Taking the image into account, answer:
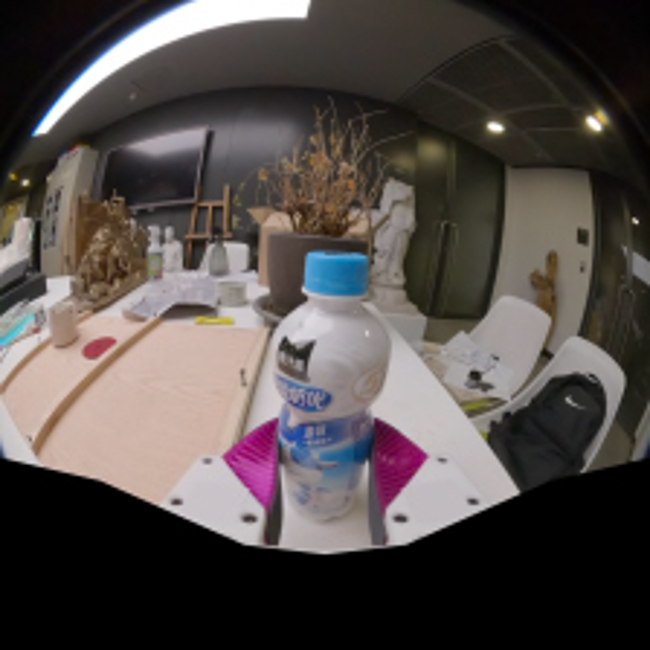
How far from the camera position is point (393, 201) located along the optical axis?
2.039 metres

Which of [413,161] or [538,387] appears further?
[413,161]

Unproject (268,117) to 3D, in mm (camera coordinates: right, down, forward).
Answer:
(-609, -2158, 1923)

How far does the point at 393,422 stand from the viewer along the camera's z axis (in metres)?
0.302

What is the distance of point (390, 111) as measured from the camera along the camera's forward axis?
205.5 cm

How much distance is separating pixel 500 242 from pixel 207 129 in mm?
4162

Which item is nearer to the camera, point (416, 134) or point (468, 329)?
point (416, 134)

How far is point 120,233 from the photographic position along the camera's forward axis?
64.9cm

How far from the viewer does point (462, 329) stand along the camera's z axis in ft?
10.061

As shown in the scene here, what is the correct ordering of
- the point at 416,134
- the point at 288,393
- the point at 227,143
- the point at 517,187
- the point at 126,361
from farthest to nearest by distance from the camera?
1. the point at 517,187
2. the point at 416,134
3. the point at 227,143
4. the point at 126,361
5. the point at 288,393

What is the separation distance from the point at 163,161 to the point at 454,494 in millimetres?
3053

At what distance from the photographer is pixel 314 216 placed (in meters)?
0.498

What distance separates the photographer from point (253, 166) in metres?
2.128

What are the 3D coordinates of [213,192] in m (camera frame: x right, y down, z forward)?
(-1.157, -1.334, 2.150)

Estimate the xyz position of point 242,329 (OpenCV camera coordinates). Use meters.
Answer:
(-0.180, 0.012, 0.520)

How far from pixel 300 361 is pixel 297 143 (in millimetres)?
2745

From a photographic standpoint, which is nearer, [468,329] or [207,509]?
[207,509]

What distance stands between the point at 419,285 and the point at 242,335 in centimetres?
295.8

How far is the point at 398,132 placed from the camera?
2174 mm

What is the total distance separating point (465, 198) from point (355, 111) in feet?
5.991

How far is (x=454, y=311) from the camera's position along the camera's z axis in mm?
3317

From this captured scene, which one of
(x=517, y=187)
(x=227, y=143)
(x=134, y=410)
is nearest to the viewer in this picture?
(x=134, y=410)

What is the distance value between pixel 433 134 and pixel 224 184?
2629 mm
